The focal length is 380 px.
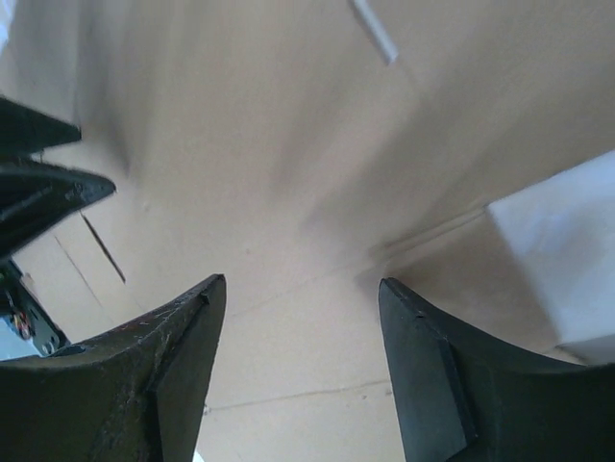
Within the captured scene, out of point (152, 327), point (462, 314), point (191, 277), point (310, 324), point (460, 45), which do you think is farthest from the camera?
point (191, 277)

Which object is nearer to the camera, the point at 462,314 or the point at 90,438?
the point at 90,438

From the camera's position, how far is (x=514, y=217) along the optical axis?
129mm

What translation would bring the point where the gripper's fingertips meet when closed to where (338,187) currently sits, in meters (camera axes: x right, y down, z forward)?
(0.017, -0.040, 0.011)

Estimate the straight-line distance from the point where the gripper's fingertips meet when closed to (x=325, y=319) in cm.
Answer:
5.2

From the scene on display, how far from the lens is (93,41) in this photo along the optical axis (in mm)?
209

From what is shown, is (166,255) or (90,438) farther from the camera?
(166,255)

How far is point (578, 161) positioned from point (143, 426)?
0.136 meters

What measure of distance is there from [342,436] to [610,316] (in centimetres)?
15.8

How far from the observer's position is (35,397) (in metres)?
0.049

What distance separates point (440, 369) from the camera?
0.268 ft

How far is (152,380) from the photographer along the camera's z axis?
80 mm

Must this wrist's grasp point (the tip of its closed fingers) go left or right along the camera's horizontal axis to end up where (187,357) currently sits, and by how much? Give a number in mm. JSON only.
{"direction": "left", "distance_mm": 29}

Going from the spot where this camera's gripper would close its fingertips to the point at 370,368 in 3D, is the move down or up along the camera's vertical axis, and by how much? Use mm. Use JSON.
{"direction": "down", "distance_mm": 48}

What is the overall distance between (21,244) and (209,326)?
0.148m

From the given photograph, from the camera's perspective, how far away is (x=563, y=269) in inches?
4.97

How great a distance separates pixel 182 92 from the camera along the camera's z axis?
188 mm

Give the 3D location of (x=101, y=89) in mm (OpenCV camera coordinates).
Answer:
(-122, -85, 221)

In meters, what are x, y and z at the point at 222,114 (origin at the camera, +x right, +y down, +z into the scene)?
(-0.040, -0.057, 0.179)

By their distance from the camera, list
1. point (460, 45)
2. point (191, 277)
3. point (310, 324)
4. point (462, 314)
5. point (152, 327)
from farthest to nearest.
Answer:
point (191, 277), point (310, 324), point (462, 314), point (460, 45), point (152, 327)

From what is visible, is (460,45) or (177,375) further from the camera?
(460,45)

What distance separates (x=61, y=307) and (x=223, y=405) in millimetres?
228

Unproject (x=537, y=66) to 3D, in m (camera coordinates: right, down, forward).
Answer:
(0.068, -0.049, 0.110)

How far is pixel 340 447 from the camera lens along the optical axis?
0.228 metres

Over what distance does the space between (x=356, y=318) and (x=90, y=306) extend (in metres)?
0.281

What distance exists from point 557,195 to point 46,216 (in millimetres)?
237

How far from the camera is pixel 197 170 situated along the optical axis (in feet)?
0.667
